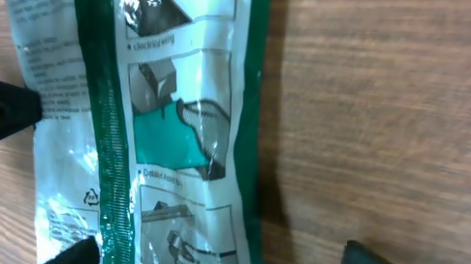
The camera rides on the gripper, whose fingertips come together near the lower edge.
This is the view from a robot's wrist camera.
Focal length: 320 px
In my own camera frame, to point at the packet I have to go up.
To line up with the packet, the gripper must shift left.
The forward offset of the packet from the gripper's fingertips along the gripper's axis is 4 centimeters.
